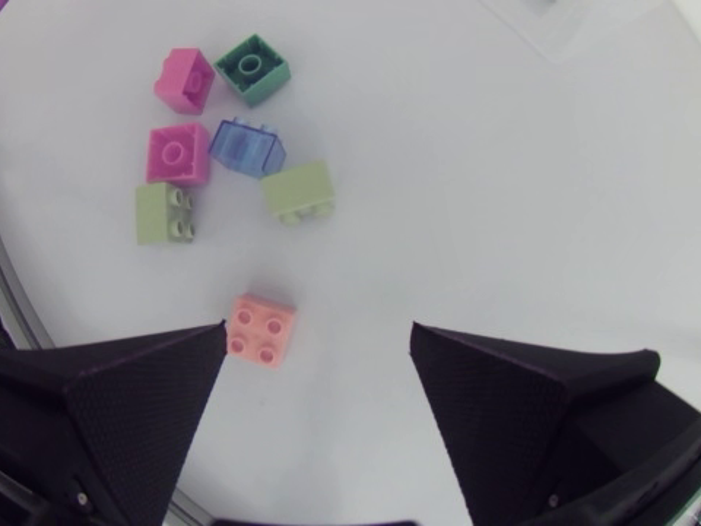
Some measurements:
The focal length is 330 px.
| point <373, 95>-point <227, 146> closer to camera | Point <227, 146> |
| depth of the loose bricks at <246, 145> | 148 millimeters |
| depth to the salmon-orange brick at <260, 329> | 162 millimeters |
